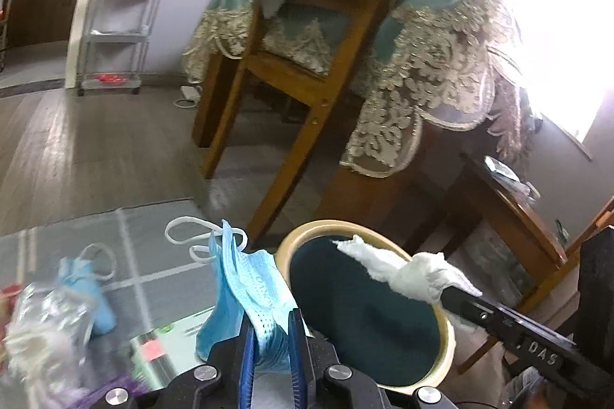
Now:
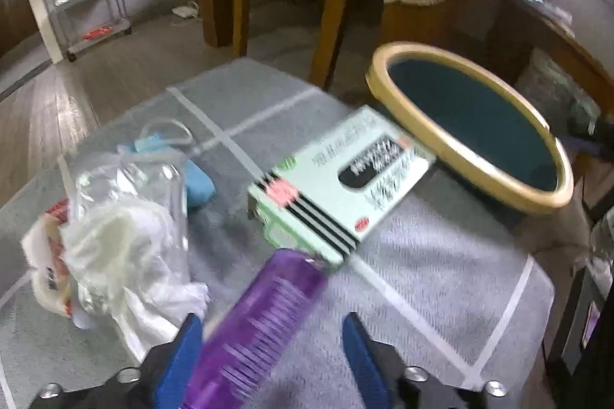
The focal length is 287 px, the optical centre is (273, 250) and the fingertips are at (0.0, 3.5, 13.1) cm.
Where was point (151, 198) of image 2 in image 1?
[66, 327]
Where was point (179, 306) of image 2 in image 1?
[67, 398]
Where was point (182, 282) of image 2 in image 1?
[73, 387]
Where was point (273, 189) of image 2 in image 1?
[147, 345]
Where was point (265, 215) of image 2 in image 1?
[137, 361]
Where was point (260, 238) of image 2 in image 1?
[132, 373]
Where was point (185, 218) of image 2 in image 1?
[86, 346]
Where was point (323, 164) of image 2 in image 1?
[189, 336]
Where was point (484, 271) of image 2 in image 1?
out of view
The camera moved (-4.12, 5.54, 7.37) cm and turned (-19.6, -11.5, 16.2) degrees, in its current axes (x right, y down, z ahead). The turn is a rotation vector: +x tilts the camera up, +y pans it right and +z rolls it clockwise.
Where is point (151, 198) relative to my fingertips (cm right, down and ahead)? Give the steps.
Same point in image 1: (66, 327)
Lens distortion: too large to triangulate
Estimated depth ≈ 13.7 cm
Right of the camera ≈ -6.3 cm
Down from the camera ≈ -2.6 cm
From the fingertips = (right, down, depth) − fingertips = (-6.3, -2.6, 13.7) − (0.0, 3.5, 13.1) = (-6.3, -6.1, 0.6) cm
Between the fingers? no
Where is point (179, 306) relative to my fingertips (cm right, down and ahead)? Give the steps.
Same point in image 1: (67, 398)
Lens distortion: too large to triangulate
Estimated depth ≈ 13.6 cm
Right of the camera ≈ -4.7 cm
Down from the camera ≈ 2.8 cm
From the fingertips = (right, down, depth) − fingertips = (-4.7, 2.8, 13.6) − (0.0, 3.5, 13.1) = (-4.7, -0.7, 0.5) cm
Between the fingers? maybe
